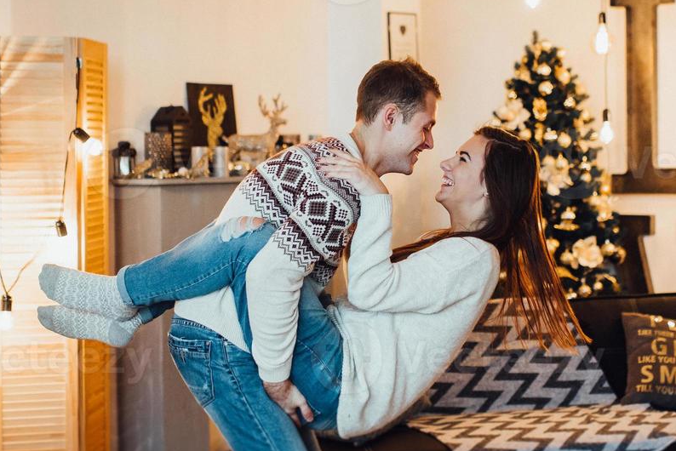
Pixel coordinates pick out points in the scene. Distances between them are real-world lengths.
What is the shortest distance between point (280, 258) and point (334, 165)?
0.28 meters

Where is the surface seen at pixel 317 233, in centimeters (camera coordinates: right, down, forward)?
(-5, 2, 255)

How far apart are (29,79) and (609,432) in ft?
8.30

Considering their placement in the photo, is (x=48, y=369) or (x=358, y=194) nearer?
(x=358, y=194)

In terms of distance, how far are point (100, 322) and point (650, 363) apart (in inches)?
92.4

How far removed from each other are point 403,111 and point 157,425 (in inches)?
97.7

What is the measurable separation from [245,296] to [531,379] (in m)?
2.02

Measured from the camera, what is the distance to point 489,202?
124 inches

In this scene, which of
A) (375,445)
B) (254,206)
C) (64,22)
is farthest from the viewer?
(64,22)

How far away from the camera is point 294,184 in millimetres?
2590

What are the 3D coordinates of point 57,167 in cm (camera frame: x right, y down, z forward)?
(-107, -23, 416)

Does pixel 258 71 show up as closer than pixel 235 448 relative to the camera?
No

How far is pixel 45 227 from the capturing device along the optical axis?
417 centimetres

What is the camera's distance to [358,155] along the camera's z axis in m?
2.75

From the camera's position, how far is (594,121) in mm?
5928

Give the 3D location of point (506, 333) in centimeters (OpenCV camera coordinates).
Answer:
(70, 45, 438)

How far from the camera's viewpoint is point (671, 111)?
5.72m

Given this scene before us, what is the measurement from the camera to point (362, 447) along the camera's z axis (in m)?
3.71

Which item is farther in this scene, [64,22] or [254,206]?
[64,22]

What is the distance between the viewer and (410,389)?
278 centimetres

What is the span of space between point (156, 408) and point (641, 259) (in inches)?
108

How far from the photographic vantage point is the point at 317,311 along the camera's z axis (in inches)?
107

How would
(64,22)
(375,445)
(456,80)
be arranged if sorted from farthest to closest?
(456,80), (64,22), (375,445)
